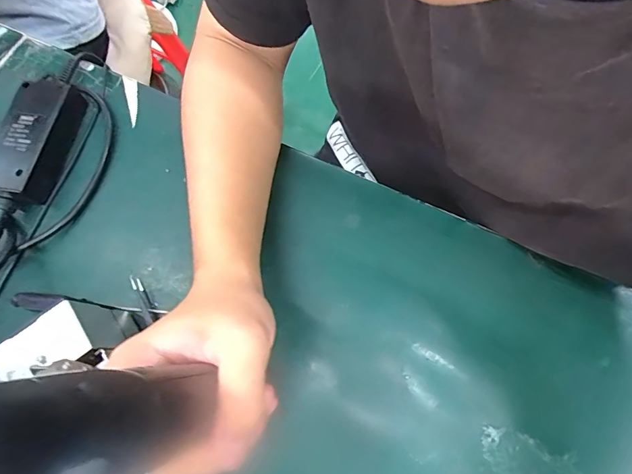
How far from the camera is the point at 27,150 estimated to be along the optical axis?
35.6 centimetres

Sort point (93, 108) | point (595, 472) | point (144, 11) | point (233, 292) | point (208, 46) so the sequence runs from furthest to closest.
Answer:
point (144, 11)
point (93, 108)
point (208, 46)
point (595, 472)
point (233, 292)

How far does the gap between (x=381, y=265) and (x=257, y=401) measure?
0.184 metres

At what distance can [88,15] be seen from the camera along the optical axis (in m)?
0.701

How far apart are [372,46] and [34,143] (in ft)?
1.015

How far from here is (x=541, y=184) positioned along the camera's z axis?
0.231 m

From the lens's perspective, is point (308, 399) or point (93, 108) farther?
point (93, 108)

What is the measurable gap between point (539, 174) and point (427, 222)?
12.1 cm

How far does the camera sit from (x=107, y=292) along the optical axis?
13.46 inches

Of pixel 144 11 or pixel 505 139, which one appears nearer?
pixel 505 139

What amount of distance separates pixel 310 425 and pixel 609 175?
25.6 cm

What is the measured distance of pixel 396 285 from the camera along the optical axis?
33.4 centimetres

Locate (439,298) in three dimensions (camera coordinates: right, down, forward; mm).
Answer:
(104, 51, 324)

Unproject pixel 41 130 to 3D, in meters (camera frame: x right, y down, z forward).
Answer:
(-0.249, -0.097, 0.362)

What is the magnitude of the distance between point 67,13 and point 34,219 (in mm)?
512

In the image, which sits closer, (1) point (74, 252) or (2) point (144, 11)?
(1) point (74, 252)

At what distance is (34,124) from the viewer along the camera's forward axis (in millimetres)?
366

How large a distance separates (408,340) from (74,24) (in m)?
0.759

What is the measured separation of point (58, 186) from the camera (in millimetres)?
372

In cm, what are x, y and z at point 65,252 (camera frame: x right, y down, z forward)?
(-21.8, 1.3, 35.3)

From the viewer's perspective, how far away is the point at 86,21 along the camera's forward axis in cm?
69.6

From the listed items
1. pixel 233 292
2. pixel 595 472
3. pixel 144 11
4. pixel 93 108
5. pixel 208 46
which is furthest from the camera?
pixel 144 11

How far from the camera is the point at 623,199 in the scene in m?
0.187
